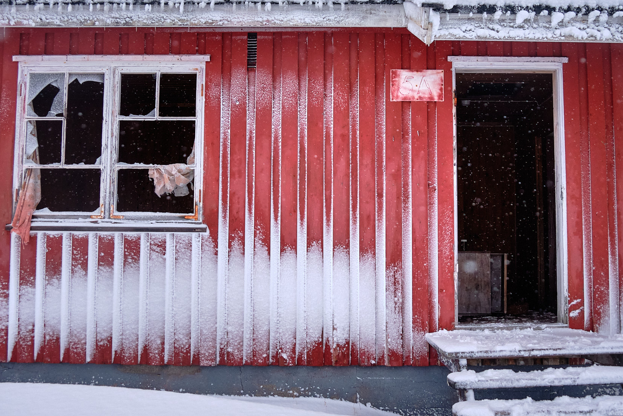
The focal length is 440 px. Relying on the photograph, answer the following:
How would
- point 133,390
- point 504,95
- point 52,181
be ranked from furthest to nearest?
point 504,95, point 52,181, point 133,390

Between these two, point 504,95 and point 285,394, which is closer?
point 285,394

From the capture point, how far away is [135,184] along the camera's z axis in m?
8.87

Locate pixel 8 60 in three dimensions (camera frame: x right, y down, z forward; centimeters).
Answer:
(-275, -134, 414)

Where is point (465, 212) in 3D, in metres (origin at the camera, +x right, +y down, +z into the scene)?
(3.02, 0.09, 8.35)

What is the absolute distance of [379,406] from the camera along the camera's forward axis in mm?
3762

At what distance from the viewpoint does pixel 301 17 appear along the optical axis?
11.5 ft

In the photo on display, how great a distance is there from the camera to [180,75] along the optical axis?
5465 mm

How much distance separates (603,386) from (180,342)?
3.80m

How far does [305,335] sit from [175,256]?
1.33m

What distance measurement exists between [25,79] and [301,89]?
252 centimetres

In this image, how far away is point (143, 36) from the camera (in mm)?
4070

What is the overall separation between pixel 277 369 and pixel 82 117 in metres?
4.95

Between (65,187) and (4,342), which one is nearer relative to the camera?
(4,342)

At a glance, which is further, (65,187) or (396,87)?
(65,187)

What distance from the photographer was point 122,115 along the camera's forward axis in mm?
4222

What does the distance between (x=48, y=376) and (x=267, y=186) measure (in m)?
2.53

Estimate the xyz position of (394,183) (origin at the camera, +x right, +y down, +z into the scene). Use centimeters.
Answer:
(75, -21, 384)

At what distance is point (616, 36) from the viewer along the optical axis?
332 cm

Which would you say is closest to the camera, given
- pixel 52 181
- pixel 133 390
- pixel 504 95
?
pixel 133 390

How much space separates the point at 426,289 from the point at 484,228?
5.07 meters

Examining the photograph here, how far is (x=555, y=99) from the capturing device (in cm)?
396

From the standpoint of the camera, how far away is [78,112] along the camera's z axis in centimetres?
707
